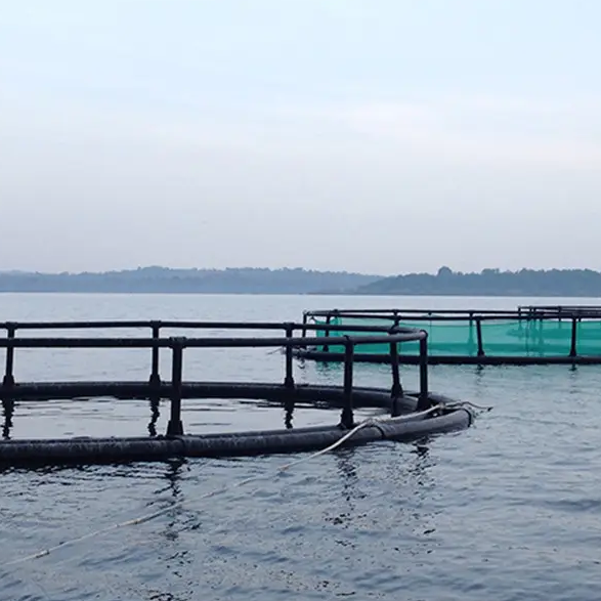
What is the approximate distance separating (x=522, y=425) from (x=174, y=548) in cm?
1038

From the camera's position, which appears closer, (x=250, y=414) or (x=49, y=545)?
(x=49, y=545)

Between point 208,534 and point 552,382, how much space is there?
18.8 m

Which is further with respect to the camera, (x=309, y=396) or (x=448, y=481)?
(x=309, y=396)

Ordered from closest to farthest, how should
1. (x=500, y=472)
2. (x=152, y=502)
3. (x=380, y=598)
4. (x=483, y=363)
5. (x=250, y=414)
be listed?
1. (x=380, y=598)
2. (x=152, y=502)
3. (x=500, y=472)
4. (x=250, y=414)
5. (x=483, y=363)

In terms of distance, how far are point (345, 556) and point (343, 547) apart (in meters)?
0.32

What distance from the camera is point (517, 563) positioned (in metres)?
9.19

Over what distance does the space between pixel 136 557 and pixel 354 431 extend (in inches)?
235

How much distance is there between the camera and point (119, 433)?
16892mm

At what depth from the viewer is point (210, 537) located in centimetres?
995

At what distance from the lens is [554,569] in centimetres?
902

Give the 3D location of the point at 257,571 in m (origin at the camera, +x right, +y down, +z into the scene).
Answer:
(-0.35, 2.22, 8.84)

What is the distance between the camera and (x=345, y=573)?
8802 millimetres

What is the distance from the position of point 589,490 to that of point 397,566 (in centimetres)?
444

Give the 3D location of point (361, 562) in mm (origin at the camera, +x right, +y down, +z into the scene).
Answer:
(523, 2228, 9167)

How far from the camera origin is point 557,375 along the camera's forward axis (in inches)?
1154

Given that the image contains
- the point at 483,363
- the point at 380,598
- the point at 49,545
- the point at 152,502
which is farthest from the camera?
the point at 483,363

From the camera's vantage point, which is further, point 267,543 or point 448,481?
point 448,481

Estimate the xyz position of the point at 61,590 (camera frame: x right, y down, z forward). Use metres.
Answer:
(-1.82, 2.21, 8.27)

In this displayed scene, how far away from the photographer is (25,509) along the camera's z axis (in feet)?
36.3

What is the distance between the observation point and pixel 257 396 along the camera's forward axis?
21.3 m

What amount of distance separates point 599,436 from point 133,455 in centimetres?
812

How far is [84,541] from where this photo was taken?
9729mm
